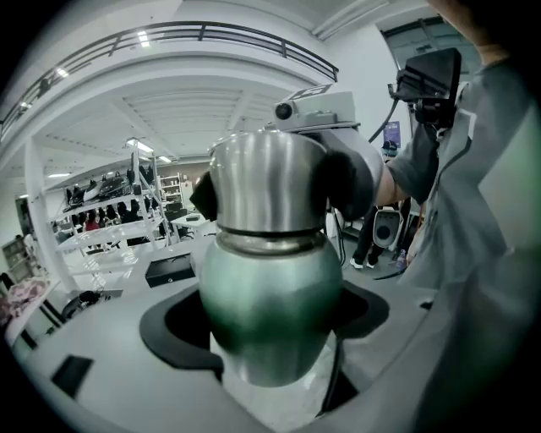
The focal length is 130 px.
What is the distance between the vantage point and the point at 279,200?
7.9 cm

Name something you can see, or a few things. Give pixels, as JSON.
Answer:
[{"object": "lid", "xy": [265, 190]}]

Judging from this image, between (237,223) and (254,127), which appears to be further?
(254,127)

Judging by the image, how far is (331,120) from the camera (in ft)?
0.311

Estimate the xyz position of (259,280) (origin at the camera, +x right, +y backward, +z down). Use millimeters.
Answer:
(-6, -75, 42)

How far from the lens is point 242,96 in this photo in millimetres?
1659

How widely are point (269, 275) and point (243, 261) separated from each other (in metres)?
0.019

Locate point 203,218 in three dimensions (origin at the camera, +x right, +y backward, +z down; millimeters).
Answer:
(-1334, -2397, 98)

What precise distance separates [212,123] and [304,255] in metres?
3.747

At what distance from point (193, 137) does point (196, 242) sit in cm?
396.0

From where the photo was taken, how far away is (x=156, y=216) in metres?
1.589

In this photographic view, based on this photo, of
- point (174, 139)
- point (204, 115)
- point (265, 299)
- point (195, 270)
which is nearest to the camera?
point (265, 299)

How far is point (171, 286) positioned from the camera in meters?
0.479

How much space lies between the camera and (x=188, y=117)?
211.4cm

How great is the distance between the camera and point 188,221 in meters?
2.243

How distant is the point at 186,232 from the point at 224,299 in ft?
12.679

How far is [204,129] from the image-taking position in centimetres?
293.0

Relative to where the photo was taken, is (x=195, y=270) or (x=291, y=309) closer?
(x=291, y=309)
